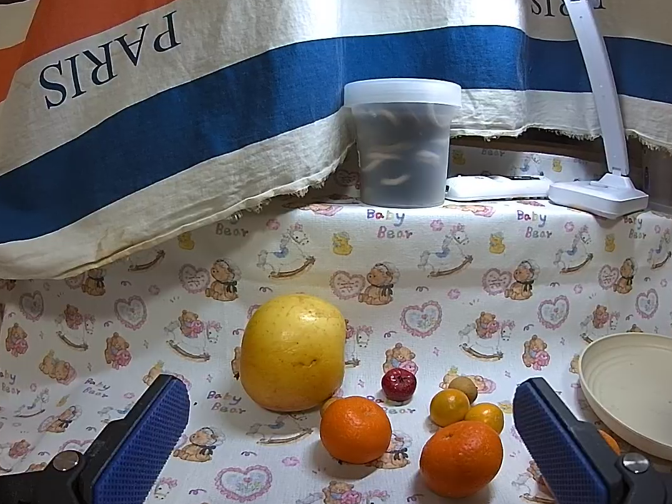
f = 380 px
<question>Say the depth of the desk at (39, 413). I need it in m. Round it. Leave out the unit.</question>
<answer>0.25</answer>
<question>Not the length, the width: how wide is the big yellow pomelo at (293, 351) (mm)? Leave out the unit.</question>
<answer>73</answer>
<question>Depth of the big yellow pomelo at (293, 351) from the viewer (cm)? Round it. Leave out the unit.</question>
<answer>24</answer>
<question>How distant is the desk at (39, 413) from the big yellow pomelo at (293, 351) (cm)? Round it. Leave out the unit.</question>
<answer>27</answer>
